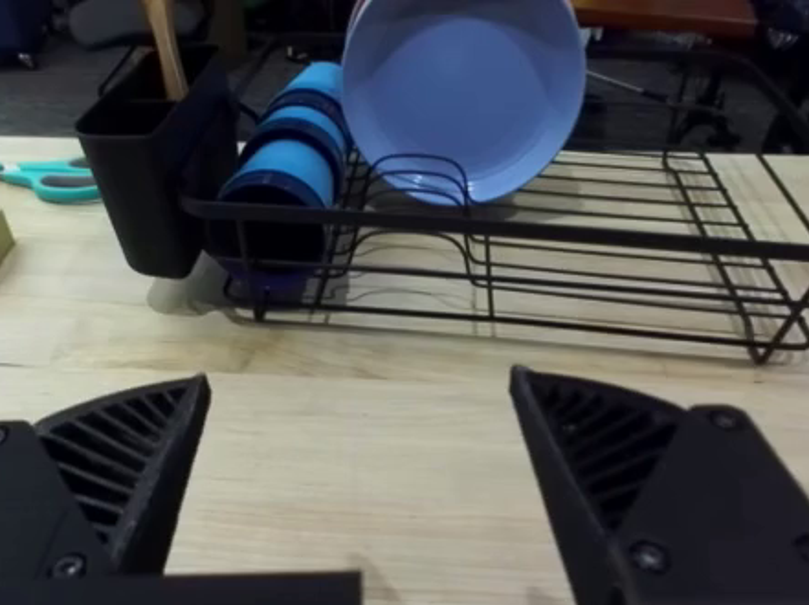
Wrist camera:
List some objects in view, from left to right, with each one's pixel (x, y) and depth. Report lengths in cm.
black utensil holder: [145, 151]; 36.2 cm
wooden utensil: [173, 63]; 46.1 cm
blue cup: [277, 171]; 40.3 cm
blue plate: [448, 101]; 50.7 cm

